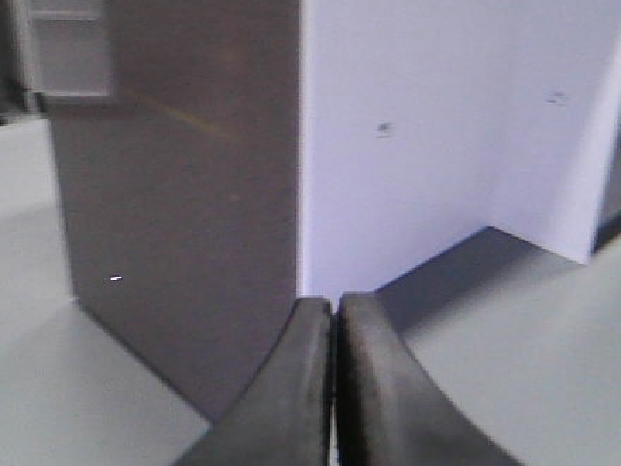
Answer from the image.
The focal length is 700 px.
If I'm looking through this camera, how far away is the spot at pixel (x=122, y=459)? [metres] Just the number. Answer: 1.312
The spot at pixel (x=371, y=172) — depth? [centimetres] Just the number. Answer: 154.6
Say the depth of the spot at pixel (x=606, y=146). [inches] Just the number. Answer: 71.2
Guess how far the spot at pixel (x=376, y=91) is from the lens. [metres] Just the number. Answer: 1.437
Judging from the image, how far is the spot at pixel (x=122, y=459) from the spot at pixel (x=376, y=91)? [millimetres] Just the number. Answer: 856
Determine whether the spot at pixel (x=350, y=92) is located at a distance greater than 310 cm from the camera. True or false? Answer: false
